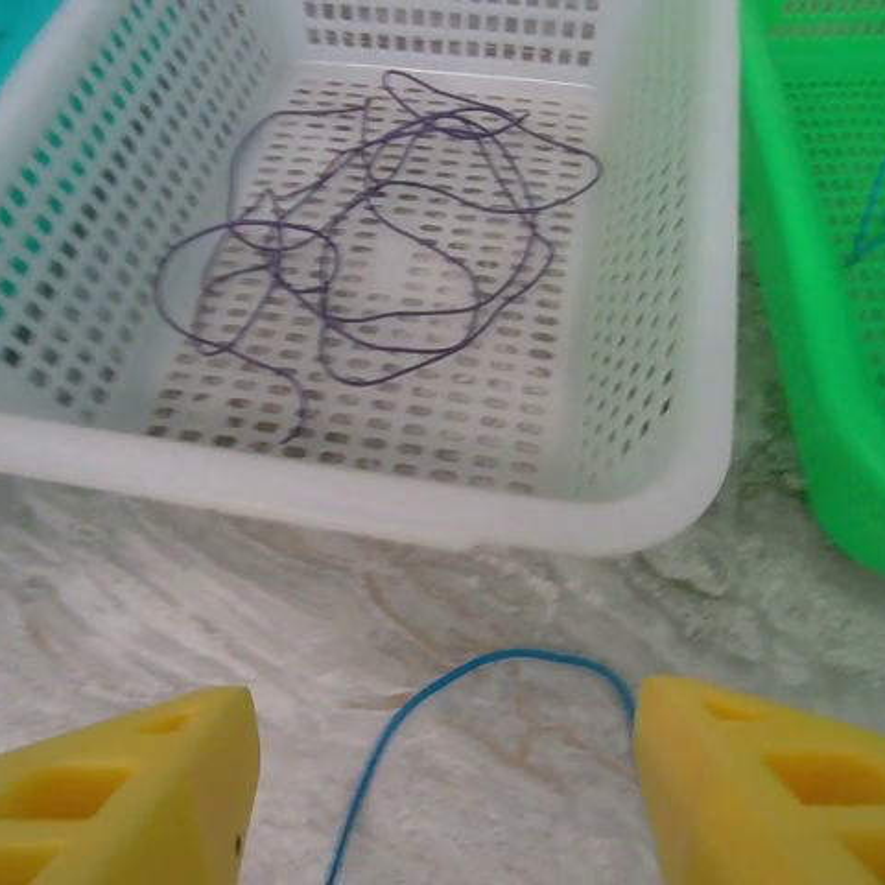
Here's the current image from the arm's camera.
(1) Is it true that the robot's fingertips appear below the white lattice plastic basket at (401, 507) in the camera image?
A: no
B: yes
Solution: B: yes
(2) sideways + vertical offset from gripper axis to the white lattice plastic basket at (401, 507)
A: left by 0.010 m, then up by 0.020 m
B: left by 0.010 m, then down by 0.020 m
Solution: B: left by 0.010 m, then down by 0.020 m
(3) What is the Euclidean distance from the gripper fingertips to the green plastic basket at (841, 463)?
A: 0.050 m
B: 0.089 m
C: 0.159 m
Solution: C: 0.159 m
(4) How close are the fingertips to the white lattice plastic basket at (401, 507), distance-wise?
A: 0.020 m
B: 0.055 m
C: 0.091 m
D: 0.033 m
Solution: C: 0.091 m
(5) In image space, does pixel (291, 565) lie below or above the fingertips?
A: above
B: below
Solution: A: above
